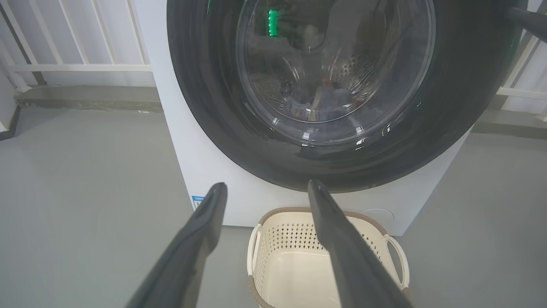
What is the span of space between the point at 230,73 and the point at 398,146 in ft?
0.996

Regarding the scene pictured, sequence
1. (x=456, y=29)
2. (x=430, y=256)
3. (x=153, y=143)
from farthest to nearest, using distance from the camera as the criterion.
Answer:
(x=153, y=143) > (x=430, y=256) > (x=456, y=29)

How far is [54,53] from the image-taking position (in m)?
1.051

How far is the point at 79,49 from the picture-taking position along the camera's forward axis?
103.5 cm

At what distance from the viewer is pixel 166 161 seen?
833 millimetres

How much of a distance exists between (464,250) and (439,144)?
16.10 inches

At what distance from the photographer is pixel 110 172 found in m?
0.786

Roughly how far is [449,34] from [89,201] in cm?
97.7

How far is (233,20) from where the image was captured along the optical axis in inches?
12.09

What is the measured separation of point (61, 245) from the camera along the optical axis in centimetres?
53.9

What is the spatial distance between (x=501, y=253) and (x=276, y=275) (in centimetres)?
59.5

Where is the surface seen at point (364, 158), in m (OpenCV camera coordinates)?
(0.162, 0.015, 0.364)

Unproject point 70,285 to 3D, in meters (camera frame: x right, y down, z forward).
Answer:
(-0.463, 0.314, 0.455)

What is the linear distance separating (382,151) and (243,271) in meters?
0.409

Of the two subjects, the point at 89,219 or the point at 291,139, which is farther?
the point at 89,219

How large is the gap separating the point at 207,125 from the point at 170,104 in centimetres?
8.6

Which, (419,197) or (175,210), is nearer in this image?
(419,197)

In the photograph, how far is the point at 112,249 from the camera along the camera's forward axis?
53.6 cm

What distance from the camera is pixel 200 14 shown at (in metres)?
0.285

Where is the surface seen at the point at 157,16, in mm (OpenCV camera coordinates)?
(-169, -197, 304)

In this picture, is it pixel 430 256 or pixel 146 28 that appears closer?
pixel 146 28

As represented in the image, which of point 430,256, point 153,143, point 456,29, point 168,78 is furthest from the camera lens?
point 153,143

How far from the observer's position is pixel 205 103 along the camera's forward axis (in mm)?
351
